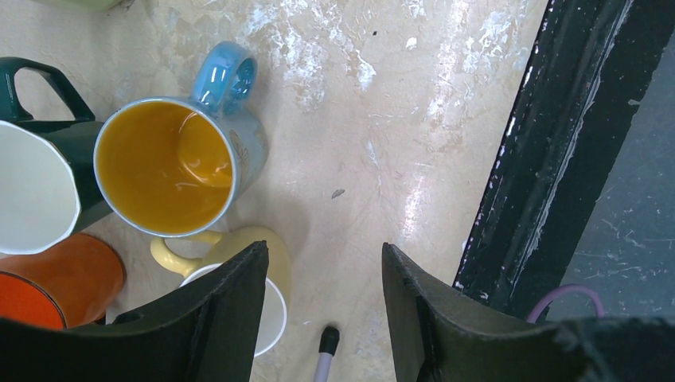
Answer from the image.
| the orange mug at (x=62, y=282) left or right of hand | left |
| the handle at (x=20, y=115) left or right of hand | left |
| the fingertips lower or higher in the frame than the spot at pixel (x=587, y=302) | higher |
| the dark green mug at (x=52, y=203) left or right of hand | left |
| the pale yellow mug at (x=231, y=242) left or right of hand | left |
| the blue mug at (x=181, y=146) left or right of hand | left |
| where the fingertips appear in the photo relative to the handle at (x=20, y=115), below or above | below |
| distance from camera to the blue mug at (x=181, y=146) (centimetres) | 29.8 |
